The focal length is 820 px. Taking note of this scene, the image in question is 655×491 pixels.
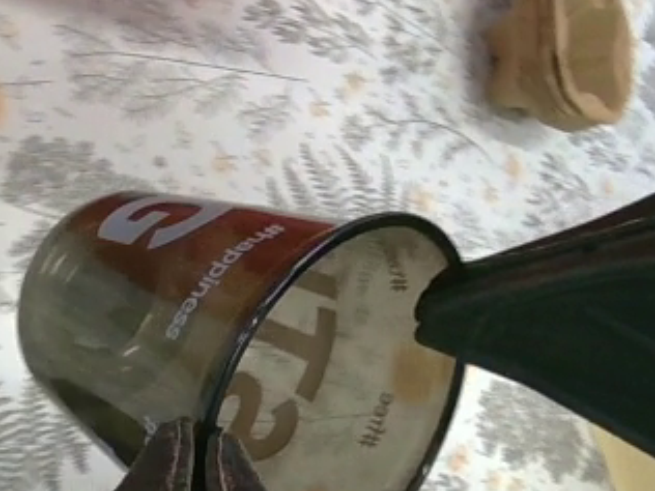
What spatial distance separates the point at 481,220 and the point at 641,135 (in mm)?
266

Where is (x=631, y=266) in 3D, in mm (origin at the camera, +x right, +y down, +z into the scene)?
(61, 5, 176)

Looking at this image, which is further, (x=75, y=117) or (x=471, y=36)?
(x=471, y=36)

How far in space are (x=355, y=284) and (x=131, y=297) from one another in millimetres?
56

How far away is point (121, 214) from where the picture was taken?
0.207m

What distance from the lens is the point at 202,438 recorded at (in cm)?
13.6

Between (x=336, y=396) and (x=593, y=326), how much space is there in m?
0.062

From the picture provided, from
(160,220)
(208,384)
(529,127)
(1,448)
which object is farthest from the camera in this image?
(529,127)

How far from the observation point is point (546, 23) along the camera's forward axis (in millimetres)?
600

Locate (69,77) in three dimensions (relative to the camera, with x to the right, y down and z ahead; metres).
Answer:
(-0.132, -0.086, 0.414)

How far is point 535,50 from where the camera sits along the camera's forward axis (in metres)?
0.603

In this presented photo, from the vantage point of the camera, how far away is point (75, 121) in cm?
41.4

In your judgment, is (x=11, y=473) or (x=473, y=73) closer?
(x=11, y=473)

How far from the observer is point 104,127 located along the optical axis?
425 mm

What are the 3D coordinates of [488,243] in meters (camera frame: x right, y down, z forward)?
(0.119, 0.000, 0.640)

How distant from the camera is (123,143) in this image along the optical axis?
43.1cm

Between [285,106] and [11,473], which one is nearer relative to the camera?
[11,473]

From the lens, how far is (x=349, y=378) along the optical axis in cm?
20.7

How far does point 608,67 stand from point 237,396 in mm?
539

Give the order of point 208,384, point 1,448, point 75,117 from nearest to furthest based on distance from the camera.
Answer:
point 208,384 → point 1,448 → point 75,117

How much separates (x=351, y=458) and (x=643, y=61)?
73.1 cm

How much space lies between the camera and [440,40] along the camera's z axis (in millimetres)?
628

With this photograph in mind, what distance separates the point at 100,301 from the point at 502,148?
52.6 cm
